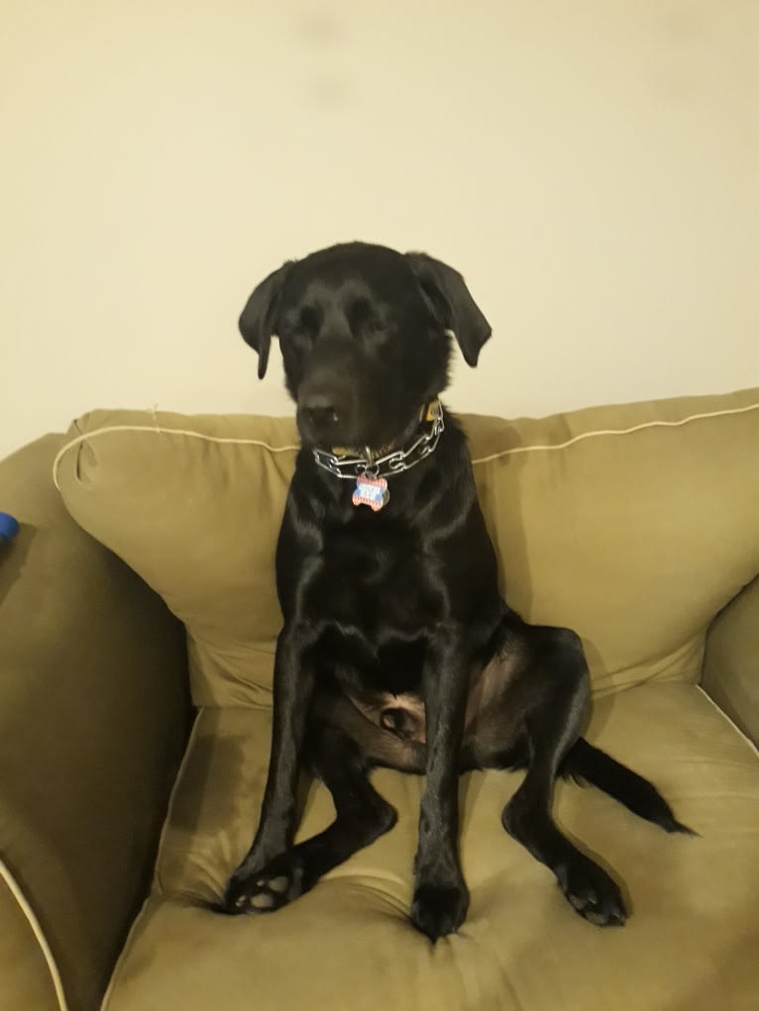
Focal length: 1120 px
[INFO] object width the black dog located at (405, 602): 30 cm
